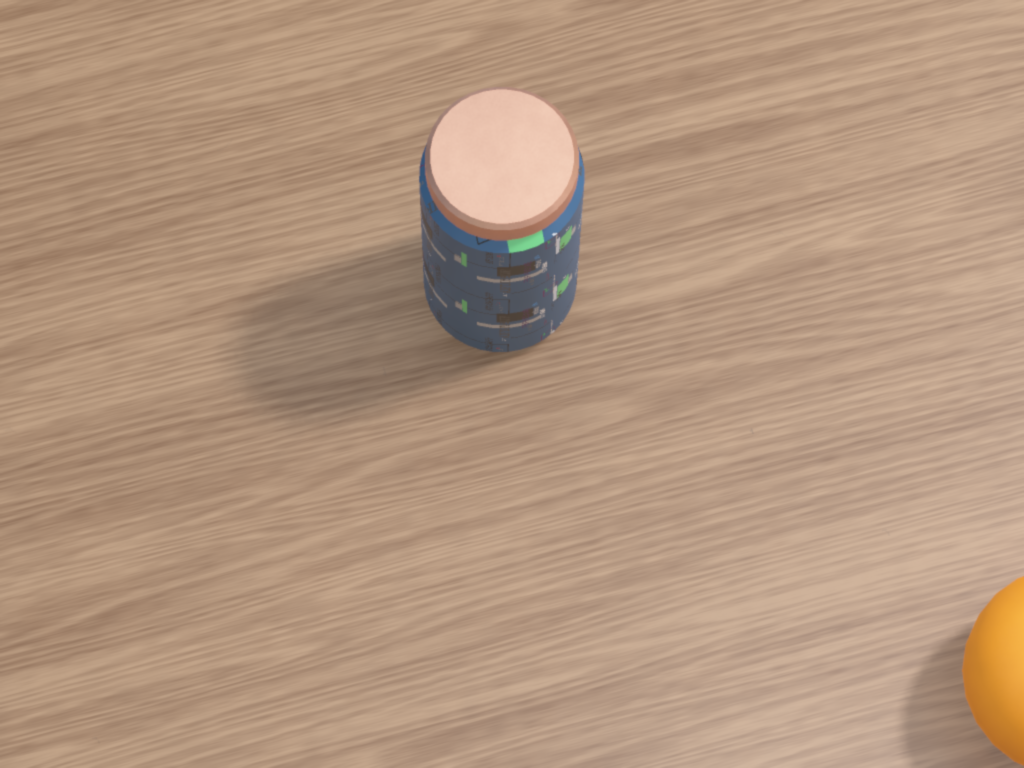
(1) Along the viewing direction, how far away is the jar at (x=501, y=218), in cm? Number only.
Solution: 136
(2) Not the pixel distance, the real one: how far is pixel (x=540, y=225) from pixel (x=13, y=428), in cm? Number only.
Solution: 26
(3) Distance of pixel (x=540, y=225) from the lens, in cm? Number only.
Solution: 137
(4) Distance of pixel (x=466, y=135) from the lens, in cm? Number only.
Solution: 137
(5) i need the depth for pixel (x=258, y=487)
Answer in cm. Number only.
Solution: 148
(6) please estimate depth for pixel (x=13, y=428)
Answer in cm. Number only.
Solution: 148
